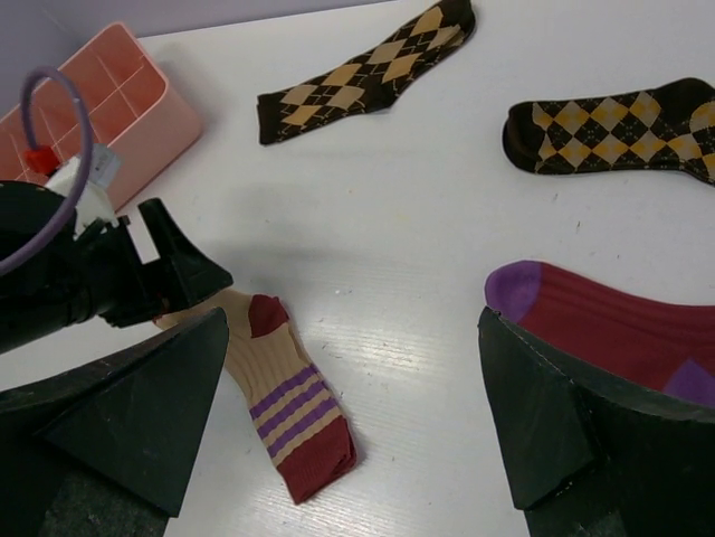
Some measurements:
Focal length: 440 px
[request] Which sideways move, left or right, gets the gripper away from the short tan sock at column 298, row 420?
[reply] right
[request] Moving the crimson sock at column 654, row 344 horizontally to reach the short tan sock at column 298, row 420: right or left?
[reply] left
